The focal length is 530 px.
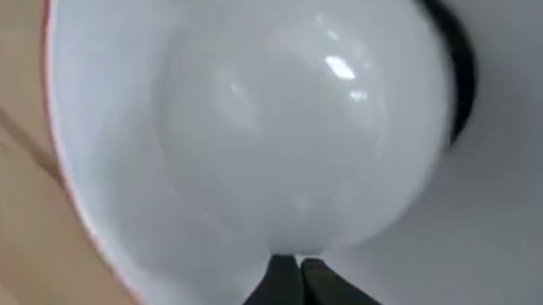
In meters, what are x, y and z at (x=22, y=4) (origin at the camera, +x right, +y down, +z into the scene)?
(-0.130, -0.077, 0.275)

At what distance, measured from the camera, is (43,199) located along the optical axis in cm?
29.4

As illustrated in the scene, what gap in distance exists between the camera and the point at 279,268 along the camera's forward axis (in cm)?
9.8

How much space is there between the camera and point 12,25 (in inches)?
11.02

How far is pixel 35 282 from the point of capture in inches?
12.13

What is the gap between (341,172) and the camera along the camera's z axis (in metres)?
0.134

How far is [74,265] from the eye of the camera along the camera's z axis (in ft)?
0.967

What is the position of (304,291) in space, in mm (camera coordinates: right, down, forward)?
(5, 23, 88)

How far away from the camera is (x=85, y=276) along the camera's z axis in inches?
11.54

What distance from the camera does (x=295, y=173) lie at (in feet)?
0.441
